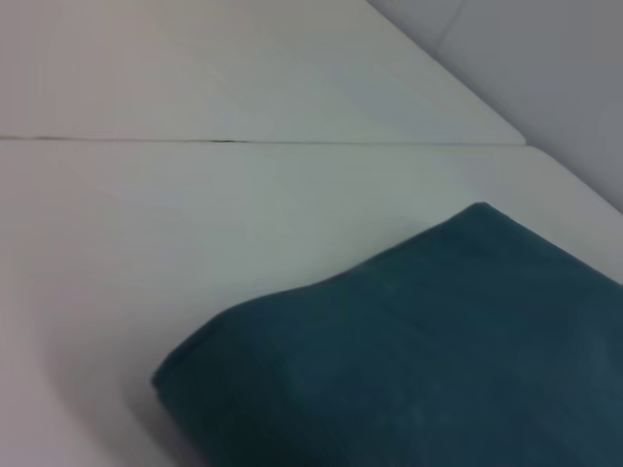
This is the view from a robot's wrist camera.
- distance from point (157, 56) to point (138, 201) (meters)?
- 0.172 m
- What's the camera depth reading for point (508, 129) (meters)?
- 0.702 m
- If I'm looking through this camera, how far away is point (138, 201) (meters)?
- 0.295 m
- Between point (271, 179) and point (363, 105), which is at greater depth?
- point (363, 105)
